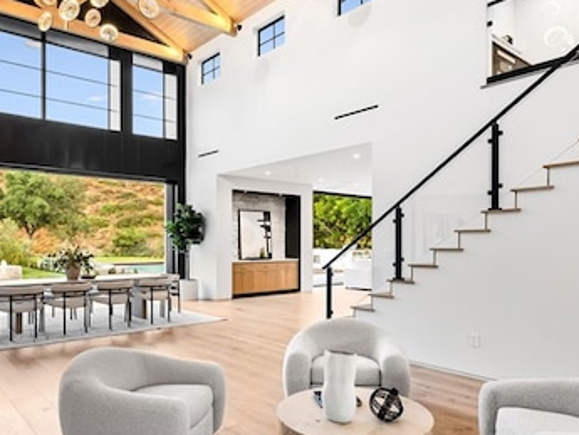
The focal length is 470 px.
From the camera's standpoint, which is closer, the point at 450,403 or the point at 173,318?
the point at 450,403

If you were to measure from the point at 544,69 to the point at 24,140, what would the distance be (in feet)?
28.4

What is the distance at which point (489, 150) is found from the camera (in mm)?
5433

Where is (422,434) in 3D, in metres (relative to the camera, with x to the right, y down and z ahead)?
(0.59, 0.98, 2.09)

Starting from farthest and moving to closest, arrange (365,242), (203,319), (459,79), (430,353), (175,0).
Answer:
1. (365,242)
2. (175,0)
3. (203,319)
4. (459,79)
5. (430,353)

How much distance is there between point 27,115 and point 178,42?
3.76 meters

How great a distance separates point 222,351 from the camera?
5.43 meters

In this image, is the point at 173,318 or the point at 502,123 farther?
the point at 173,318

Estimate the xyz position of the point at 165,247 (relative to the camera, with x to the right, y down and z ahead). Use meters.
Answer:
(-2.93, 0.73, 10.88)

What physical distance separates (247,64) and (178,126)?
2.57m

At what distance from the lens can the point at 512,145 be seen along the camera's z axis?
521cm

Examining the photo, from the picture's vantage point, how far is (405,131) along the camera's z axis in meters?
6.45

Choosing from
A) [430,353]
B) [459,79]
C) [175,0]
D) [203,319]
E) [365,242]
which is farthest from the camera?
[365,242]

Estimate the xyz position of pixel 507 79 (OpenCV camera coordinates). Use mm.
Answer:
(2422, -1520, 5433)

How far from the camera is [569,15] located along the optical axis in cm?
531

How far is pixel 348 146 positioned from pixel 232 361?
12.6 feet

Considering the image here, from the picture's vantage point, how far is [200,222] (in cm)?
1035

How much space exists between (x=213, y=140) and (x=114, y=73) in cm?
260

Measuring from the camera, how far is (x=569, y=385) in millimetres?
2527

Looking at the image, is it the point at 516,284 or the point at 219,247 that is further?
the point at 219,247

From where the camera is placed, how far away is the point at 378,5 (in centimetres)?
699

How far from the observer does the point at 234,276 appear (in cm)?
1067

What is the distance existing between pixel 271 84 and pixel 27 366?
6.31 metres
